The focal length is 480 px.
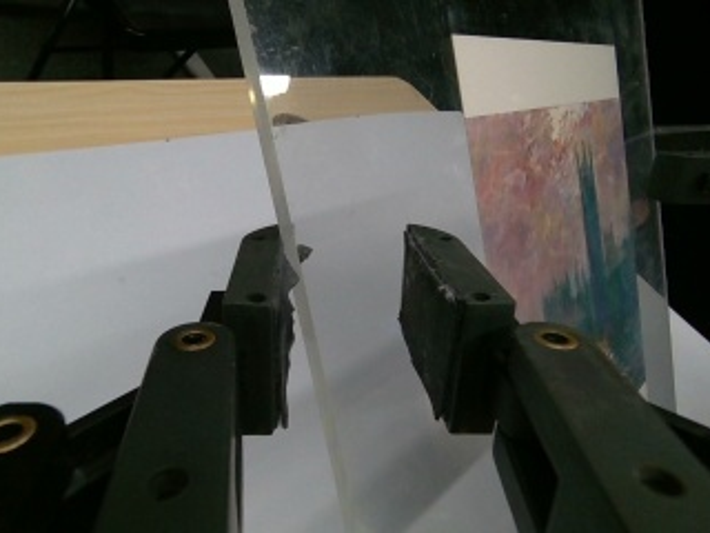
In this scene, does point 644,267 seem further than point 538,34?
Yes

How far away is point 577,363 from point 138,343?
0.731 ft

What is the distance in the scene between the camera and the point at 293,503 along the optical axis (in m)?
0.226

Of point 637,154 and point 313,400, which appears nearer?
point 637,154

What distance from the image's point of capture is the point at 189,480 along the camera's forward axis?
0.048 metres

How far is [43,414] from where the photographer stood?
5.8 centimetres

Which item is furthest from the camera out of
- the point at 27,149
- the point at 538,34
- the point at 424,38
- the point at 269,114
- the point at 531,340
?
the point at 27,149

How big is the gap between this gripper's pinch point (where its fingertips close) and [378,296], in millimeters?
11

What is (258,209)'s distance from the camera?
13.45 inches

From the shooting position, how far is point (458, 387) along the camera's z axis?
85 millimetres

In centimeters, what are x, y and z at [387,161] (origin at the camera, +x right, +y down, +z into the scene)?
(0.8, -2.8, 12.8)

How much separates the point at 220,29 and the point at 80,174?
831 millimetres

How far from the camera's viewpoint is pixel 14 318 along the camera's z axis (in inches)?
8.62

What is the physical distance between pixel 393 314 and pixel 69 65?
1525mm

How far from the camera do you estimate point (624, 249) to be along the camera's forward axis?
0.237m

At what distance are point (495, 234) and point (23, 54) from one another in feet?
5.146

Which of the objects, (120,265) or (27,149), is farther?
(27,149)

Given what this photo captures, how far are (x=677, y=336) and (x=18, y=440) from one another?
0.578 m

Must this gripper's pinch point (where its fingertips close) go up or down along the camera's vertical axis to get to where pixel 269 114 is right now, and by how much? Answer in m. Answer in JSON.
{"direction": "up", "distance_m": 0.033}

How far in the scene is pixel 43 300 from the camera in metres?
0.230

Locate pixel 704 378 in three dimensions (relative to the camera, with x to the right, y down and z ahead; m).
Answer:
(0.324, 0.104, 0.473)

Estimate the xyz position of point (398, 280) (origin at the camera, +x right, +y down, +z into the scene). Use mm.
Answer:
(11, 4, 126)

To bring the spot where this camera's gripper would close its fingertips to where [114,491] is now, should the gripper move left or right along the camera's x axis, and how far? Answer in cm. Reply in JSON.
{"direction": "left", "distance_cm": 2.5}

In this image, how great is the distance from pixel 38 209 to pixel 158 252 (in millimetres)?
70

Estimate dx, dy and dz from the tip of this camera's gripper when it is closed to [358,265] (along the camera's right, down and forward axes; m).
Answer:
(0.000, -0.002, 0.004)

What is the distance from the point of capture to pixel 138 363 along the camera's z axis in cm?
23.4

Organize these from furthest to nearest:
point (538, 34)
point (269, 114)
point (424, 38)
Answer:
point (538, 34), point (424, 38), point (269, 114)
